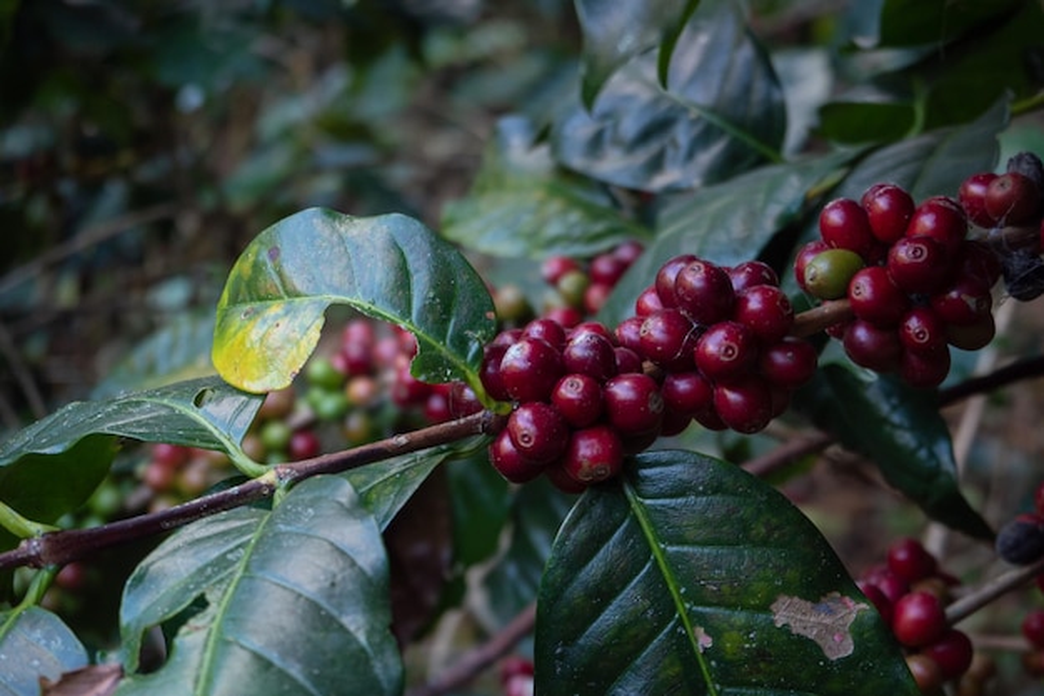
(1) Give the depth of the maroon berry @ x=764, y=312 relative to the camera.
Solution: It's roughly 13.1 inches from the lens.
(2) Give the depth of the green leaf @ x=354, y=279 relative to the camera.
Solution: It's roughly 14.0 inches from the lens.
(3) Give the depth of the red coffee cherry @ x=726, y=351 relative to the camera.
Solution: It's roughly 12.9 inches from the lens.
(4) Give the depth of the point at x=45, y=464 relative to the camera.
Solution: It's roughly 14.3 inches from the lens.
(5) Give the depth of the point at x=886, y=446 relative to the camera.
Solution: It's roughly 16.4 inches from the lens.
(6) Give the depth of the ripe coffee berry @ x=704, y=292 relative to the camera.
Solution: It's roughly 13.1 inches from the lens.
